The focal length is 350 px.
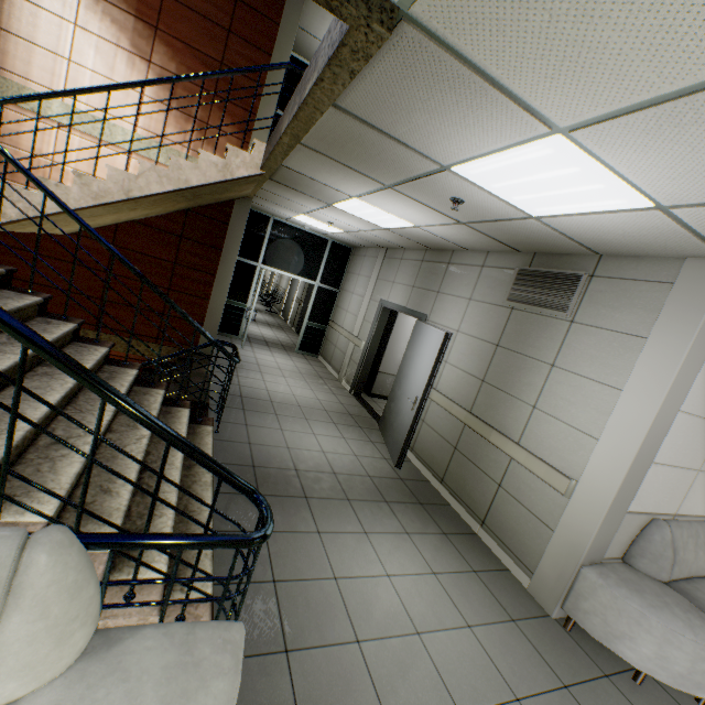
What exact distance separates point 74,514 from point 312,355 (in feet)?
27.2

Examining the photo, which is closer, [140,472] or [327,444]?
[140,472]

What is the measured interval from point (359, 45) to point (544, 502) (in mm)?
3908

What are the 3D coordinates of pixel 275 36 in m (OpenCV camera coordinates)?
(-1.35, -5.55, 6.20)

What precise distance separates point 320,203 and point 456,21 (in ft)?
14.3

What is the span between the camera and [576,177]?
2.21 metres

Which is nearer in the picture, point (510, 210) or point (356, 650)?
point (356, 650)

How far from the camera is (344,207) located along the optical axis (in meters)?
5.24

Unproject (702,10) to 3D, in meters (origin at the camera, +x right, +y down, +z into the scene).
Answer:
(1.03, -1.01, 1.04)

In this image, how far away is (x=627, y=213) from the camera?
2.45m

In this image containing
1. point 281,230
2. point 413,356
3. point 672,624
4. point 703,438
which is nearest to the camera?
point 672,624

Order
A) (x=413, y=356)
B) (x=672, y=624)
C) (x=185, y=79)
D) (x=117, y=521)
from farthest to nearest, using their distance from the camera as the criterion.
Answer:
(x=413, y=356) → (x=185, y=79) → (x=672, y=624) → (x=117, y=521)

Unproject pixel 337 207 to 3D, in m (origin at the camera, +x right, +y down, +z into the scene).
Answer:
(-0.23, -2.22, 5.39)

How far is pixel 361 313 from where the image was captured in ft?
27.1

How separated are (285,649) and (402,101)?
3336mm

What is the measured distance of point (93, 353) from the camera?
3309mm

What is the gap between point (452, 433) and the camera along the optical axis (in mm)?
4824

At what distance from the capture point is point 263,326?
12.3m

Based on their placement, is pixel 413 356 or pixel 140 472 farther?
pixel 413 356

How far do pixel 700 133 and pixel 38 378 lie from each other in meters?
4.08

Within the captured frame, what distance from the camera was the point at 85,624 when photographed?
1.29 metres

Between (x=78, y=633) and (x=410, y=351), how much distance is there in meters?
5.06

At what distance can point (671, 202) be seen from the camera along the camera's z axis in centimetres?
212
